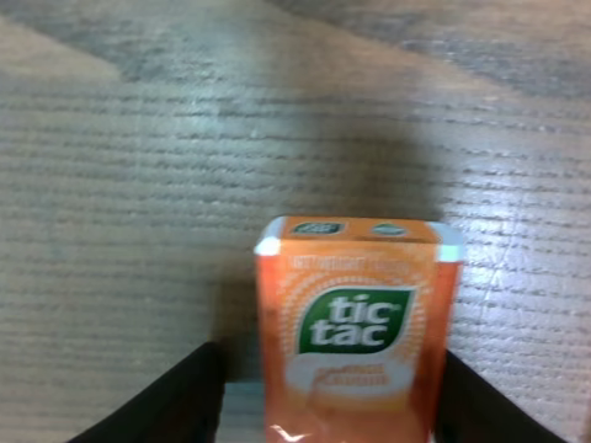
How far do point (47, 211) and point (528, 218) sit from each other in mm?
104

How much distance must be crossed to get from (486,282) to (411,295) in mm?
28

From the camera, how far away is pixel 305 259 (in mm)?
71

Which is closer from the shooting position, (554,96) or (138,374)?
(554,96)

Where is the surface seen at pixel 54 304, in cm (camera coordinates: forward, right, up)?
(9.5, -5.6, -1.9)

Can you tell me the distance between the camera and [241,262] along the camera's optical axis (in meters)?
0.09

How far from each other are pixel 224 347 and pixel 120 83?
0.204ft

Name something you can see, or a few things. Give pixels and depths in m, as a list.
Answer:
- orange candy box (350, 326): 0.073 m

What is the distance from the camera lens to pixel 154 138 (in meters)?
0.08

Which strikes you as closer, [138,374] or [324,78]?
[324,78]

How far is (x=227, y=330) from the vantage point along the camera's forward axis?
3.73 inches

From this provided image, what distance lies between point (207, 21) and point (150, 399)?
7.0 centimetres

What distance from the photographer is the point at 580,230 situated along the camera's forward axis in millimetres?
83

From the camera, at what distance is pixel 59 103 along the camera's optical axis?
82 millimetres

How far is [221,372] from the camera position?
0.326 ft

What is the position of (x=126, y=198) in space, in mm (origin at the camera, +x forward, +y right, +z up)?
(87, -36, 5)

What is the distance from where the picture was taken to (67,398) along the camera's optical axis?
0.10m
